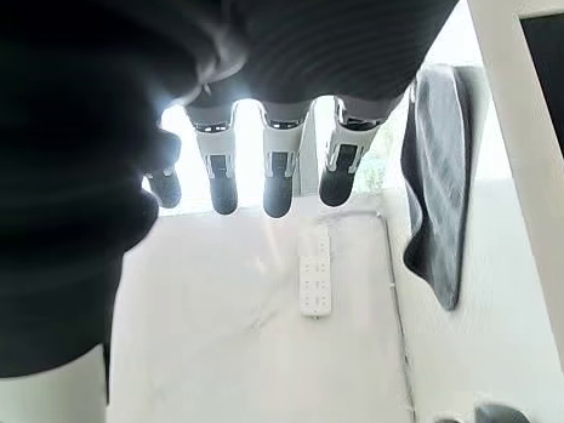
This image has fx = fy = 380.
Q: Tell me the distance between the camera and point (347, 358).
[A] 130 centimetres [B] 81 centimetres
A: B
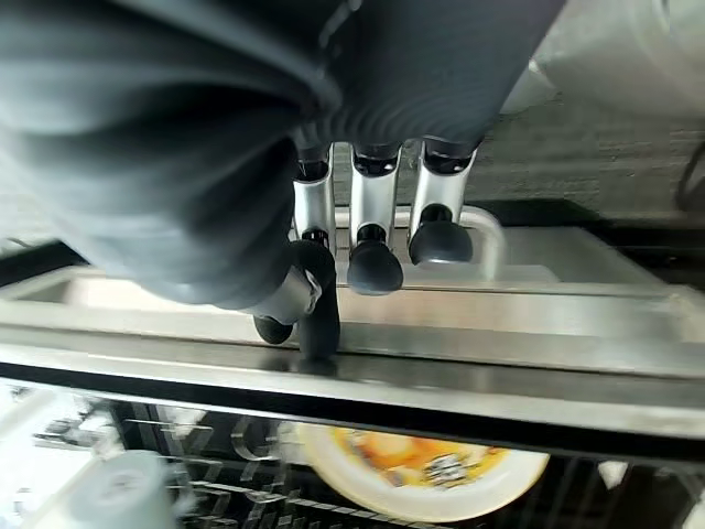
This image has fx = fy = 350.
Q: Tell me the distance between the camera and point (68, 62). Round it.
A: 4 centimetres.
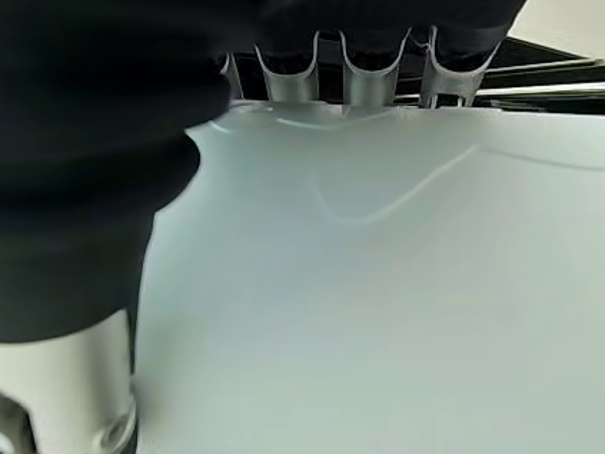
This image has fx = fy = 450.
Q: Tell me the distance between the camera and point (75, 341).
[A] 2 centimetres [B] 3 centimetres [C] 7 centimetres
A: C
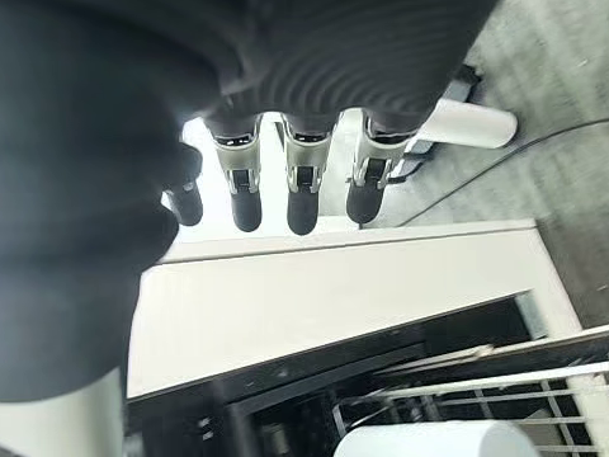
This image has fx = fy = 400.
Q: Tell me the distance between the camera and point (100, 392).
[A] 7 centimetres [B] 14 centimetres [C] 31 centimetres
A: A
